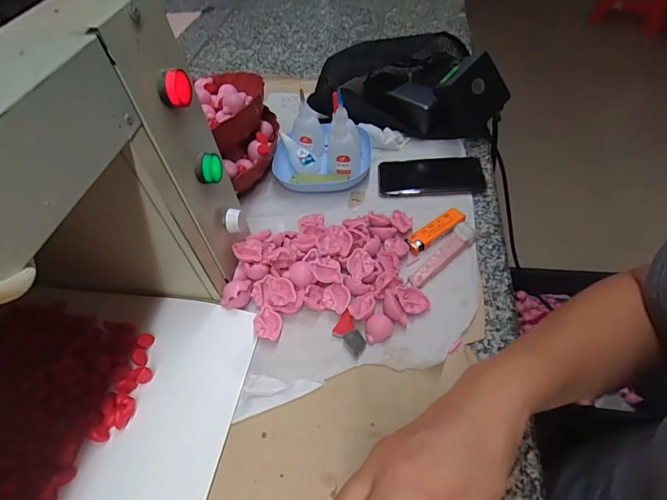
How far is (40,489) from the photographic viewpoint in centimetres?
31.3

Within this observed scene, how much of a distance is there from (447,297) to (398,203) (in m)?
0.154

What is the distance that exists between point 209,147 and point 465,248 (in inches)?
11.65

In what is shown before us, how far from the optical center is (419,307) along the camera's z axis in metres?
0.401

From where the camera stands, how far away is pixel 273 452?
0.335 m

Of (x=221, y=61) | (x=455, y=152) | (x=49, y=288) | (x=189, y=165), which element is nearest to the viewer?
(x=189, y=165)

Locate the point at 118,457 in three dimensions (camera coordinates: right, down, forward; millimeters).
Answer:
(-184, 177, 337)

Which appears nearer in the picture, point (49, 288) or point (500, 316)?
point (500, 316)

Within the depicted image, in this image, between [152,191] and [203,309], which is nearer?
[152,191]

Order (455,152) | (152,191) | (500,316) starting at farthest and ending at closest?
(455,152), (500,316), (152,191)

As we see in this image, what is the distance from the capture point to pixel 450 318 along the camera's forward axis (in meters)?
0.396

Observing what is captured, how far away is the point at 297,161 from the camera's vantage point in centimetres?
56.7

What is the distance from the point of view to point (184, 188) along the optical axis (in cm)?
34.5

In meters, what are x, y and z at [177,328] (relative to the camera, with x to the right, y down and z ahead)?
(-0.160, 0.080, 0.405)

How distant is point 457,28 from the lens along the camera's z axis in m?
0.846

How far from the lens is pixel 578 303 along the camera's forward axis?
0.327 metres

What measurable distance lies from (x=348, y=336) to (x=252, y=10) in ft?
3.457

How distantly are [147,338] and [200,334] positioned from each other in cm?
5.0

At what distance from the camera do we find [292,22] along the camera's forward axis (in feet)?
3.334

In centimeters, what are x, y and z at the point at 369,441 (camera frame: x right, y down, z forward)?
(3.0, 16.1, 33.2)

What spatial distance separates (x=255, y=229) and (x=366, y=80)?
313mm

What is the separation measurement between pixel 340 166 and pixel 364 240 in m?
0.144

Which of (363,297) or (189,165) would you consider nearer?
(189,165)
